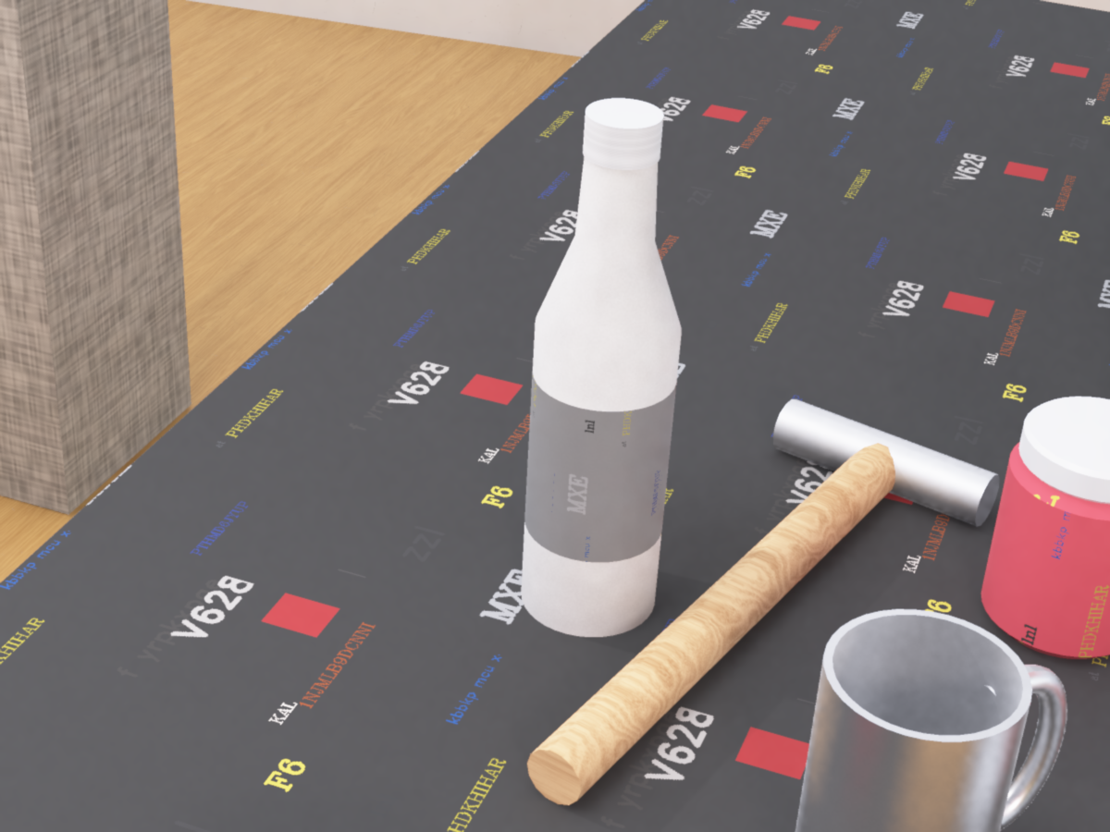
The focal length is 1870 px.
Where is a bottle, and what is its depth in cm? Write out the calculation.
Pixel: (603, 393)
Edges: (534, 361), (677, 373)
Size in pixels = √((677 - 534)² + (373 - 361)²) = 144 px
Real size ≈ 5.8 cm
Distance from the camera = focal length · real size / size in pixels = 1870 · 5.8 / 144 = 75.3 cm
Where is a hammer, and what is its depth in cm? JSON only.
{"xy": [758, 583], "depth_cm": 81.1}
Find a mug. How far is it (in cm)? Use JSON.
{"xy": [926, 696], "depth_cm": 66.8}
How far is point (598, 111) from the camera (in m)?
0.717
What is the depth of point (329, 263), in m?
2.471
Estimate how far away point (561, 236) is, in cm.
114.8
